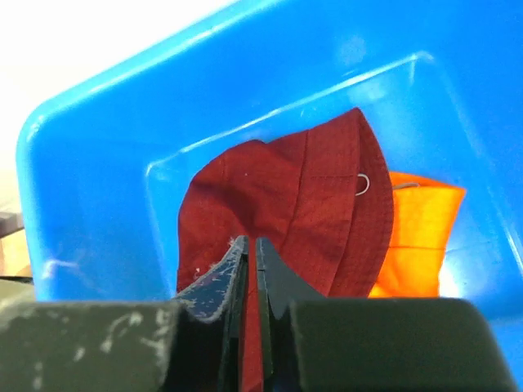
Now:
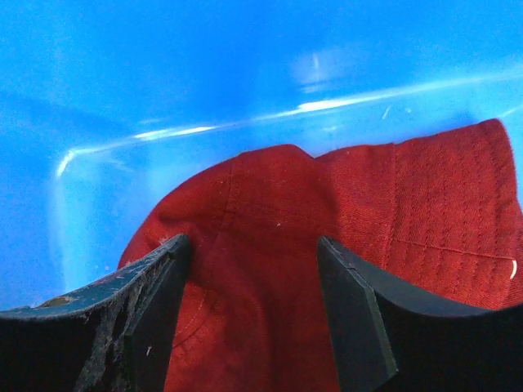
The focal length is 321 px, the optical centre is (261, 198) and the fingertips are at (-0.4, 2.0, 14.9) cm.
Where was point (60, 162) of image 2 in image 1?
[146, 171]
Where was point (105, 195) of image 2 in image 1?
[170, 184]
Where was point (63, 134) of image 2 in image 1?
[145, 157]
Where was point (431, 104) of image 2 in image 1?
[327, 103]
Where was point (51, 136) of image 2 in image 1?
[140, 159]
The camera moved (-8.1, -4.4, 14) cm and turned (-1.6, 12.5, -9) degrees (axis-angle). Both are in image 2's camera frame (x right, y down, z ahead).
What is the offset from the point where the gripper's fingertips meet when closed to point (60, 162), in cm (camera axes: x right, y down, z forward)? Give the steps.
In image 1: (146, 171)
Lens distortion: small
Corrected for the turn = (146, 171) rotated by (1.6, -12.5, 9) degrees = (66, 133)
Parallax in y = 133 - 162 = -29 px
Pixels from centre = 133 - 198 = -65 px
Depth = (focal length * move down - pixels from centre * move ahead) / parallax = (321 * (-4.4) - (-65) * 14) / (-29) = (-1412.4 - (-910)) / (-29) = -502.4 / (-29) = 17.3 cm
Right of the camera = (x - centre x) * depth / focal length = (60 - 261) * 17.3 / 321 = -10.8 cm
Down from the camera = (y - centre y) * depth / focal length = (162 - 198) * 17.3 / 321 = -1.9 cm
Offset = (right, down, depth) - fingertips = (-10.8, -1.9, 17.3) - (-0.4, 2.0, 14.9) = (-10.4, -3.9, 2.4) cm
Would closing now pinch that exact spot? no
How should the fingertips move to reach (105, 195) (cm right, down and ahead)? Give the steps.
In image 1: (170, 184)
Lens distortion: small
Corrected for the turn = (170, 184) rotated by (1.6, -12.5, 9) degrees = (92, 152)
Parallax in y = 152 - 195 = -43 px
Pixels from centre = 152 - 198 = -46 px
Depth = (focal length * move down - pixels from centre * move ahead) / parallax = (321 * (-4.4) - (-46) * 14) / (-43) = (-1412.4 - (-644)) / (-43) = -768.4 / (-43) = 17.9 cm
Right of the camera = (x - centre x) * depth / focal length = (105 - 261) * 17.9 / 321 = -8.7 cm
Down from the camera = (y - centre y) * depth / focal length = (195 - 198) * 17.9 / 321 = -0.2 cm
Offset = (right, down, depth) - fingertips = (-8.7, -0.2, 17.9) - (-0.4, 2.0, 14.9) = (-8.3, -2.2, 3.0) cm
Would closing now pinch that exact spot? no
